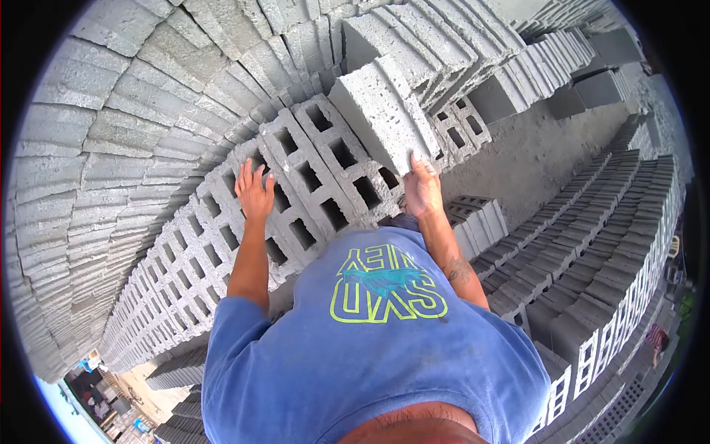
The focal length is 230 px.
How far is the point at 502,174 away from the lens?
1261 millimetres

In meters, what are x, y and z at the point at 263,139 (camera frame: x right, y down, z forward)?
(-0.238, -0.251, 0.528)

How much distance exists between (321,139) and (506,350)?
55.4 centimetres

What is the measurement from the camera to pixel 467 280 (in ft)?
1.23

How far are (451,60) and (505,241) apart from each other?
1.29 m

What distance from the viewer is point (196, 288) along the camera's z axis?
2.083 feet

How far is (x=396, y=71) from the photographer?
29.4 cm

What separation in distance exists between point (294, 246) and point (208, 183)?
1.078 ft

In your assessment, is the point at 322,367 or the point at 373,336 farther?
the point at 373,336

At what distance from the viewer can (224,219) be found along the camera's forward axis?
22.89 inches

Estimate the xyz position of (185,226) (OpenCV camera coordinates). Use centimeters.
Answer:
(-55.2, -2.7, 59.4)

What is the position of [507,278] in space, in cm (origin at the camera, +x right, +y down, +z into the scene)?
(78.7, 22.3, 95.3)

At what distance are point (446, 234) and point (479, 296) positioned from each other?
13.7 centimetres

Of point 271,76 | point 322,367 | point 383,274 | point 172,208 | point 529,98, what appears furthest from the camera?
point 172,208

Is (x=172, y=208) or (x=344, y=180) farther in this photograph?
(x=172, y=208)

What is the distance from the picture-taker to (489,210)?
930 mm

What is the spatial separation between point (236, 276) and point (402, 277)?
0.31 metres

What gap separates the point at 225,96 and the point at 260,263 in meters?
0.40

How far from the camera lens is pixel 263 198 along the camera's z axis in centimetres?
52.4

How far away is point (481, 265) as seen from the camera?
1.23m

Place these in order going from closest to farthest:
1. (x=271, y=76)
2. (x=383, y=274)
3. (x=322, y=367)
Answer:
(x=322, y=367), (x=383, y=274), (x=271, y=76)

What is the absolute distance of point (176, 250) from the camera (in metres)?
0.61

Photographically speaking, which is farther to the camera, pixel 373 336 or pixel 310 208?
pixel 310 208
